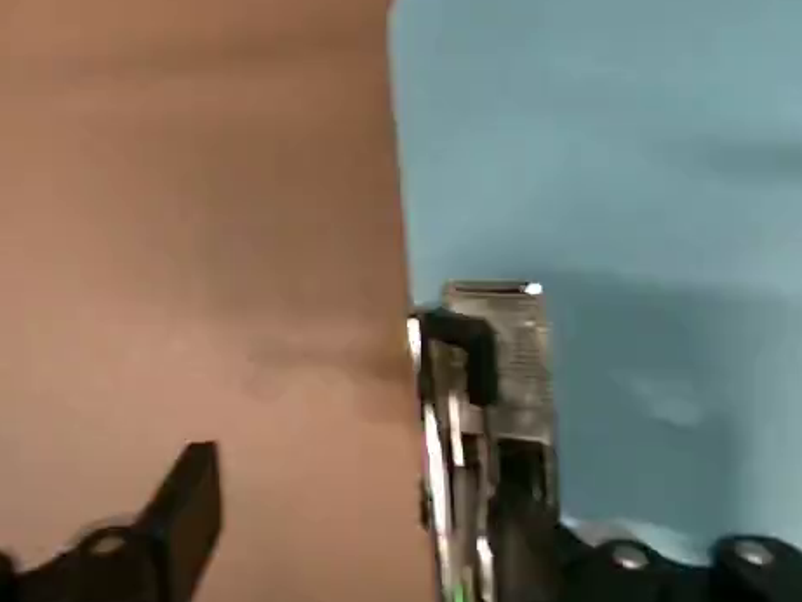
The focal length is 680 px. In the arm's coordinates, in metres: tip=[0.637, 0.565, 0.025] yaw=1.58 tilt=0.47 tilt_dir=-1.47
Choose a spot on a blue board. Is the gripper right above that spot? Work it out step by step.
Blue board: pixel (674, 126)
Going straight down, the gripper lands at: (391, 425)
Offset right in the image ≈ 0.064 m
Offset up in the image ≈ 0.077 m
Image right, in the arm's axes = (cos(yaw), sin(yaw)) = (cos(1.58), sin(1.58)) = (-0.009, 1.000)
Image up, in the arm's axes = (-sin(yaw), cos(yaw)) = (-1.000, -0.009)
Move = offset right × image right + offset up × image up = 0.064 × (-0.009, 1.000) + 0.077 × (-1.000, -0.009) = (-0.078, 0.063) m
Target = tip + move = (0.637, 0.565) + (-0.078, 0.063) = (0.559, 0.628) m
Length of the move = √((-0.078)² + 0.063²) = 0.100 m
Lined up (within 0.02 m)? 0.100 ≥ 0.02, so no
